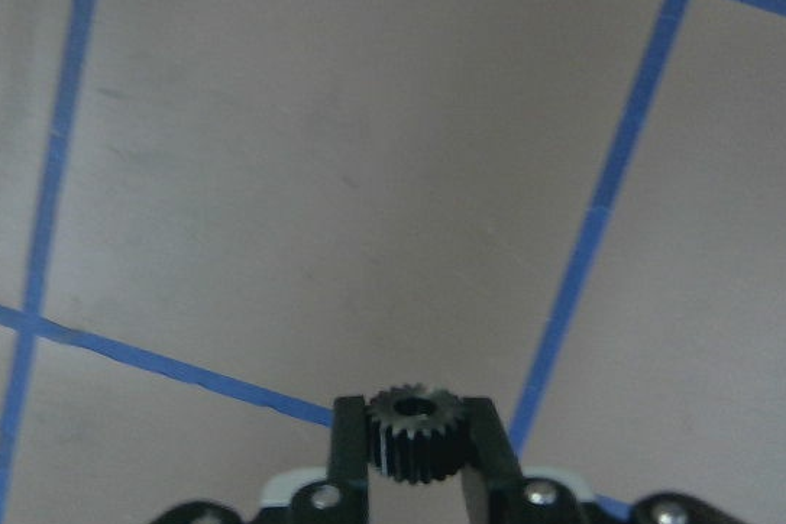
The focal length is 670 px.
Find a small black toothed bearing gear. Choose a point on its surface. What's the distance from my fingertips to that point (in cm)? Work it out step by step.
Where the fingertips would meet: at (412, 439), depth ≈ 16.0 cm
Small black toothed bearing gear: at (416, 424), depth ≈ 13.9 cm
Ahead = object depth - fingertip depth = 13.9 - 16.0 = -2.1 cm
Right of the fingertips ≈ -0.1 cm
Down from the fingertips ≈ -1.0 cm
Total distance = √(ahead² + right² + down²) = √((-2.1)² + (-0.1)² + (-1.0)²) = 2.3 cm
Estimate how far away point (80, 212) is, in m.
0.313
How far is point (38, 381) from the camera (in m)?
0.334
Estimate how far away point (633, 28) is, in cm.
27.9
